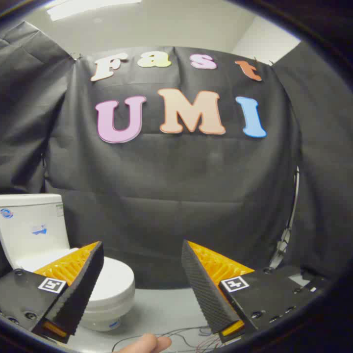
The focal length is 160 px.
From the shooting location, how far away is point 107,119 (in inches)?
30.79

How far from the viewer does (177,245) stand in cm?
74.8

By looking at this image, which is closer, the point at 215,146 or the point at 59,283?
the point at 59,283

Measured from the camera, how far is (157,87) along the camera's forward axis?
0.771 m

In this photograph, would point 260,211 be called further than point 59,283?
Yes

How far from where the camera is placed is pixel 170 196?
0.760 meters

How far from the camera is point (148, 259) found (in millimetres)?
746

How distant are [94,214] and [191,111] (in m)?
0.813

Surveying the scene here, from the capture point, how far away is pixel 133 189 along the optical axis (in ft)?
2.506

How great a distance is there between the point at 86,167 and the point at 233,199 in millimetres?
798

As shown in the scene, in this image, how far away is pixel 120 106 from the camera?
0.779m

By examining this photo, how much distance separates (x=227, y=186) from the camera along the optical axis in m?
0.761

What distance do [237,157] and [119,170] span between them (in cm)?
60.1

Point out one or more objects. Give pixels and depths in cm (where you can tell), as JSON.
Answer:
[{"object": "pale floor", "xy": [162, 308]}, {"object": "black cloth wall", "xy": [172, 196], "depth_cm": 76.0}, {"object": "white toilet", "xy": [45, 245], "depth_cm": 45.5}]

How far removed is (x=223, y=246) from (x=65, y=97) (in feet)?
4.731

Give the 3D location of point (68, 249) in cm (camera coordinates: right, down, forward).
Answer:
(-51.3, 41.4, 57.7)

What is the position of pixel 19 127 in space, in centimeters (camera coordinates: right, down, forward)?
(-81.4, -33.1, 50.8)
